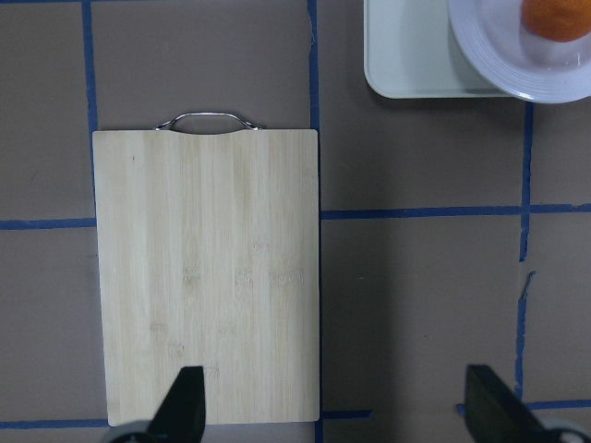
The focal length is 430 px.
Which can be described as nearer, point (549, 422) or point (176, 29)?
point (176, 29)

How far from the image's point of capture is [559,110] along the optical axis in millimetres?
483

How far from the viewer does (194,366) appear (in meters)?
0.479

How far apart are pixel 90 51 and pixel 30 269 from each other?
0.820 feet

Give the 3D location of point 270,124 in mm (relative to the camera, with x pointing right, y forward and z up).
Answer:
(-31, 471, 109)

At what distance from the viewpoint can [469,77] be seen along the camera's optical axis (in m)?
0.472

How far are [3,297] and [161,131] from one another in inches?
10.28

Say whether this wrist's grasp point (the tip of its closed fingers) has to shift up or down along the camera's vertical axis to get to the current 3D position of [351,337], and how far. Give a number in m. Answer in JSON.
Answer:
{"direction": "down", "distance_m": 0.076}

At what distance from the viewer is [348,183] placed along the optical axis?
1.580 ft

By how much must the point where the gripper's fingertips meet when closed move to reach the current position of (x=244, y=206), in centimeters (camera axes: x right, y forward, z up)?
(-7.1, 30.4, 7.6)

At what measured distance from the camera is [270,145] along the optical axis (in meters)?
0.460

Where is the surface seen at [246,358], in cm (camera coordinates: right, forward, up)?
(-5.8, 48.1, -15.2)

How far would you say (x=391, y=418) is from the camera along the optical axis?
51.2 cm

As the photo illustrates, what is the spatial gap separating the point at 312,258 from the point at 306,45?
0.233 meters

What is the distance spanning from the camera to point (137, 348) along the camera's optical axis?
47.5 cm

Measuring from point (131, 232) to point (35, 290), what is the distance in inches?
5.29

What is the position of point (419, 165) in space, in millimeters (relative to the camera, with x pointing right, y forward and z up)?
(137, 483, 65)

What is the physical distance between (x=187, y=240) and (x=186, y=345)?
11.8cm

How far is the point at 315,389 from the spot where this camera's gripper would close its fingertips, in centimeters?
35.8

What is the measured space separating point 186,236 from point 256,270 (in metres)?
0.084

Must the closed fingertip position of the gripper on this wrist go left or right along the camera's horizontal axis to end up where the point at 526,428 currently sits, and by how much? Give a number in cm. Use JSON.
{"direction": "right", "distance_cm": 4.7}

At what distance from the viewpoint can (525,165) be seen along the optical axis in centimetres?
48.7

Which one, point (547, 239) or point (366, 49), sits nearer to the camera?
point (366, 49)

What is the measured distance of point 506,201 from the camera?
0.489 metres
